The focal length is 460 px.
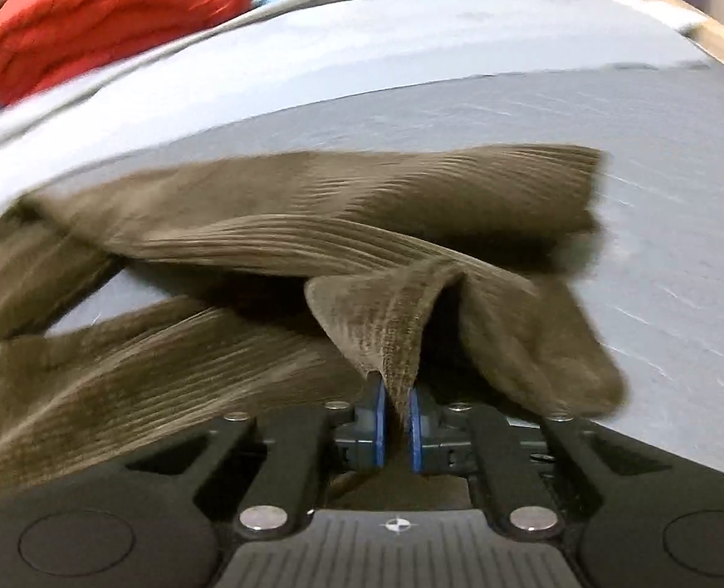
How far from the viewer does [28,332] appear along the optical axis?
0.319 meters

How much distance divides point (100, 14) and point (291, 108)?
0.476 meters

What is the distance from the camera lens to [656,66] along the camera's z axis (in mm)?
512

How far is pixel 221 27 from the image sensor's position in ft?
2.262

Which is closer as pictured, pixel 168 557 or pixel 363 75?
pixel 168 557

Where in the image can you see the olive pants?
[306, 235]

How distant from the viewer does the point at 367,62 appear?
1.849 ft

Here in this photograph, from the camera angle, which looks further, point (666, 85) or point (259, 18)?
point (259, 18)

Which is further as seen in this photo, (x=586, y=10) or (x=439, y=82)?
(x=586, y=10)

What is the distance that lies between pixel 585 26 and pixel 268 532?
81.5 cm

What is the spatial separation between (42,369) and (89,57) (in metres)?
0.689

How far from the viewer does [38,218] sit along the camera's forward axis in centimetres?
36.2

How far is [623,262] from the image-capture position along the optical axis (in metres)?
0.326

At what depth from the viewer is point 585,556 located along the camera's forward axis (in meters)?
0.047

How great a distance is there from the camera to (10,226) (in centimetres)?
35.9

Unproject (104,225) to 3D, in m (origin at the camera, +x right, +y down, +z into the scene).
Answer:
(-0.195, -0.050, 0.308)

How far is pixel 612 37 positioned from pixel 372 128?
46.4 cm

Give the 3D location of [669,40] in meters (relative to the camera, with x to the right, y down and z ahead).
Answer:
(0.503, -0.423, 0.555)
